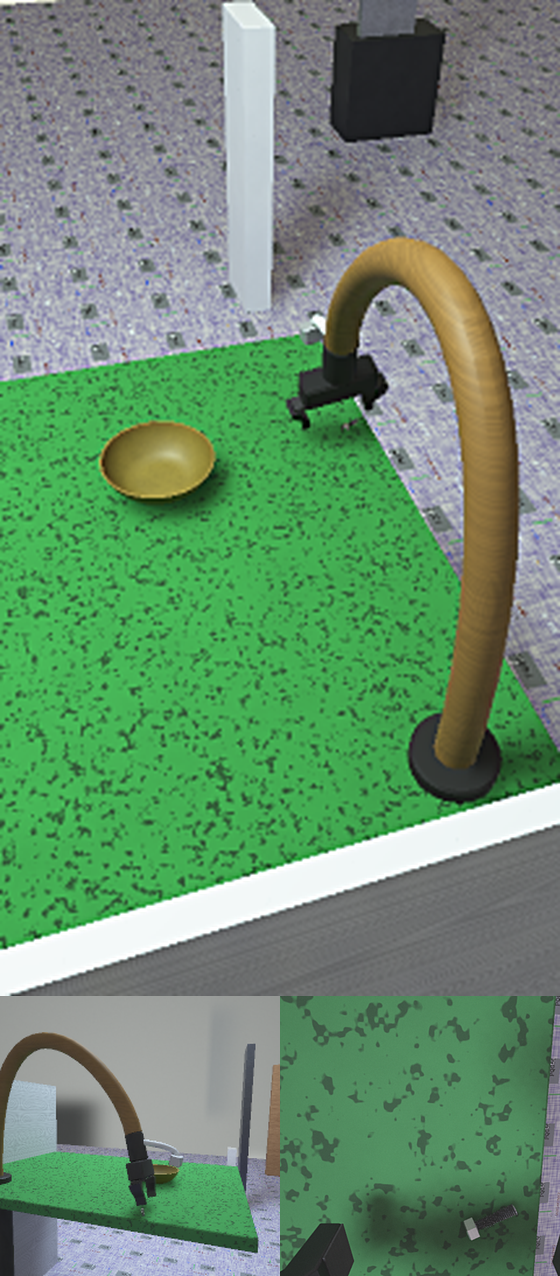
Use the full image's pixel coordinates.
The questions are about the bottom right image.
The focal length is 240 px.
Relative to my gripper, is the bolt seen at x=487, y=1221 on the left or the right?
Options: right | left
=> right
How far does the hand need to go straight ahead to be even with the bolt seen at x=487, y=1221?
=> 20 millimetres
